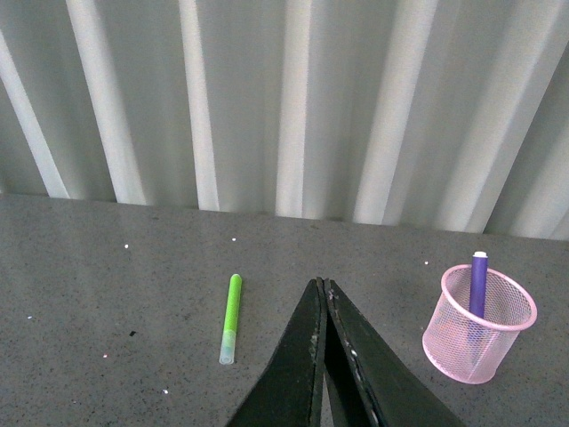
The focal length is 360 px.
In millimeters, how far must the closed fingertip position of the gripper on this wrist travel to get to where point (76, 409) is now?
349

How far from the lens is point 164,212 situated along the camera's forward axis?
2.112ft

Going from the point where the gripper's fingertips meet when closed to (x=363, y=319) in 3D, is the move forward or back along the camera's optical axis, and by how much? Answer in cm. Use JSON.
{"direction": "back", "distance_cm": 2.2}

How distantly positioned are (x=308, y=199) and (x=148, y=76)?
330 millimetres

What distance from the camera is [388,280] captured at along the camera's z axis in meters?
0.517

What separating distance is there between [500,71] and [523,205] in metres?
0.263

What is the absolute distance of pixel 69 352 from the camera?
387 millimetres

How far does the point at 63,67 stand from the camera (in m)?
0.563

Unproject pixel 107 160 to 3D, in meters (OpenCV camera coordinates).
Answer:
(-0.313, -0.103, 0.623)

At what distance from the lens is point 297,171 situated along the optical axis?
59.4 centimetres

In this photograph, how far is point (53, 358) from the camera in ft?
1.241

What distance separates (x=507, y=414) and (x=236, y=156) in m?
0.499

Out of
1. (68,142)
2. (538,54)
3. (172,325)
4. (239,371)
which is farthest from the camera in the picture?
(68,142)

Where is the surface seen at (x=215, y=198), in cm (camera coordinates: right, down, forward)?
(-12.2, -3.5, 63.2)

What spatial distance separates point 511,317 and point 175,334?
373 mm

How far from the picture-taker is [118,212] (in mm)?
636

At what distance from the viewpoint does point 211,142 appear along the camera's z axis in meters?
0.566

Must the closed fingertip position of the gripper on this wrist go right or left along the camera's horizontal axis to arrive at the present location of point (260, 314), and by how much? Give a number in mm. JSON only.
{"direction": "left", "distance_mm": 40}

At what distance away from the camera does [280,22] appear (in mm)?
497

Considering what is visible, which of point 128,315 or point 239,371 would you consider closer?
point 239,371

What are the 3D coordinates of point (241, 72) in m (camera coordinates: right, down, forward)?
(-0.065, -0.222, 0.537)

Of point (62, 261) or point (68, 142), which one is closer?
point (62, 261)

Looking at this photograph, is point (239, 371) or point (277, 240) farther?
point (277, 240)

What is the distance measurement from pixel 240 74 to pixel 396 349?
44.0 cm

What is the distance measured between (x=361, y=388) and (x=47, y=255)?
59.2 centimetres

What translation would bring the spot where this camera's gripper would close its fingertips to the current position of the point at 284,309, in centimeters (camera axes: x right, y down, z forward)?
(-0.8, 9.5, 35.7)

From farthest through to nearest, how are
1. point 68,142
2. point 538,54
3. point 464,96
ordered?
point 68,142, point 464,96, point 538,54
